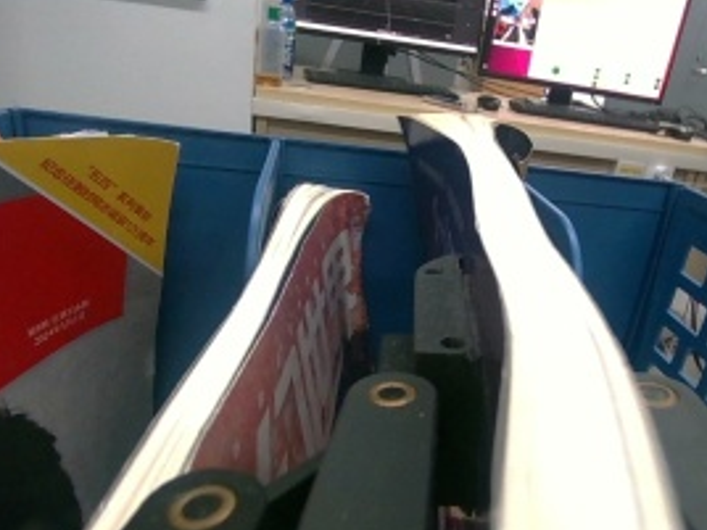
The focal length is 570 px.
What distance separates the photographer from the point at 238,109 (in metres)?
1.36

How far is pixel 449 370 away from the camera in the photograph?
0.08 meters

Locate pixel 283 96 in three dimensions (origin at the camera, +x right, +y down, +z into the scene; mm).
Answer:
(-159, -399, 1390)

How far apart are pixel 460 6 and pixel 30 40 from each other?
1.09 meters

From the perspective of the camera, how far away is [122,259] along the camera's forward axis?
0.620 feet

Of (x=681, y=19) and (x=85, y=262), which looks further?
(x=681, y=19)

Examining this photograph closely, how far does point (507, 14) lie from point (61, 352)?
1.75 meters

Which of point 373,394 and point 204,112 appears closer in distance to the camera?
point 373,394

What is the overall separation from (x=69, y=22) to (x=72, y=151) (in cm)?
132.1

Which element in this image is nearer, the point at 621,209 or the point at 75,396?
the point at 75,396

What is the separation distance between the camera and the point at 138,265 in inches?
7.64

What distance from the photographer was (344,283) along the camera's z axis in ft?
0.67

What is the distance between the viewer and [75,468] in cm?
19.4

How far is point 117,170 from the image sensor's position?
0.560 ft

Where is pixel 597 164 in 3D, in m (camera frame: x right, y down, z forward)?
(0.653, -0.269, 1.461)

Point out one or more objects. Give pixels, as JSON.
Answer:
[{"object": "red-covered magazine", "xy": [291, 338]}]

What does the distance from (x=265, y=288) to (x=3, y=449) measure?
0.11 m

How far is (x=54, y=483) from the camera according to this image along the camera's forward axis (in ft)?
0.61
